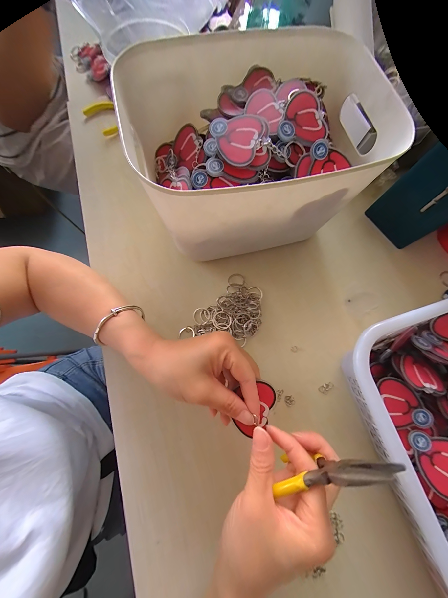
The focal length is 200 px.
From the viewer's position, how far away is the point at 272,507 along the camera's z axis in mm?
140

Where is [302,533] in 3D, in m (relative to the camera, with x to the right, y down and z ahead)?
(0.054, 0.159, 0.131)

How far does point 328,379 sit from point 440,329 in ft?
0.441

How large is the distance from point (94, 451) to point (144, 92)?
19.47 inches

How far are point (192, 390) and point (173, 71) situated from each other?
0.311m

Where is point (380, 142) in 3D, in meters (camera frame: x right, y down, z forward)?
(0.163, -0.161, 0.202)

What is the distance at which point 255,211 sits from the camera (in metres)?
0.182

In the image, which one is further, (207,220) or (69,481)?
(69,481)

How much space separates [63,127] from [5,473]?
0.767 metres

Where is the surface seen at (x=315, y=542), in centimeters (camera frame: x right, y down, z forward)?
(6.1, 16.1, 12.8)

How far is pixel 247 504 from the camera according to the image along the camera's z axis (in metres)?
0.141

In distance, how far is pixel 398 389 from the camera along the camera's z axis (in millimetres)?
210

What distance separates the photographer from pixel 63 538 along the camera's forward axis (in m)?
0.182

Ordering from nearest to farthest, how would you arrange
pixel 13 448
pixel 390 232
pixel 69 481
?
pixel 13 448
pixel 69 481
pixel 390 232

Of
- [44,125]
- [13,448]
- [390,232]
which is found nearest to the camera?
[13,448]

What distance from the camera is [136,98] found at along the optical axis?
19.8cm

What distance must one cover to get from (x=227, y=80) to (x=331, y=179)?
0.592ft

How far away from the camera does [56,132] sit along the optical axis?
1.745ft

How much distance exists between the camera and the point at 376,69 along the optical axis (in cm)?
19.2

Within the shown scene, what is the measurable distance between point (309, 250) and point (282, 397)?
0.212m

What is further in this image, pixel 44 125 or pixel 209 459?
pixel 44 125

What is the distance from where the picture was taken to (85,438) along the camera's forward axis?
10.88 inches

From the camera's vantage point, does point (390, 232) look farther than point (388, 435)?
Yes
